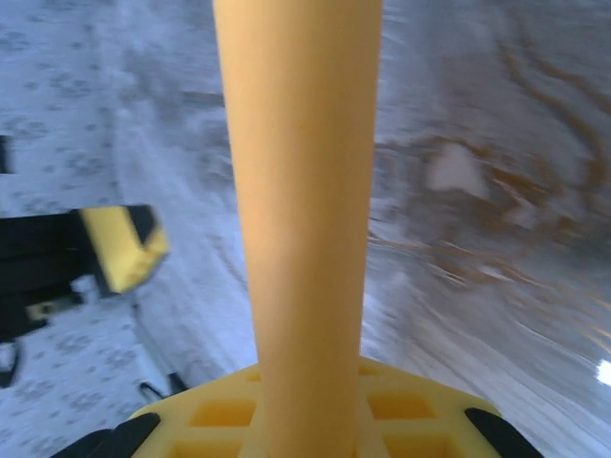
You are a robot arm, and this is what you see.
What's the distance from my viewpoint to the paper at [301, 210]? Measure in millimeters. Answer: 38 mm
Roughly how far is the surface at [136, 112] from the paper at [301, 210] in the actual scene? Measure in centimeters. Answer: 43.8 cm
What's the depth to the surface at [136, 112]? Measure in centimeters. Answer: 41.2 cm
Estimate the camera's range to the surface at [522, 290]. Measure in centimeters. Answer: 12.1 cm
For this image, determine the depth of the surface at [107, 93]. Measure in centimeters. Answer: 50.0 cm
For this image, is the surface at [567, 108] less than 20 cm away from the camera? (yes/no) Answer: Yes
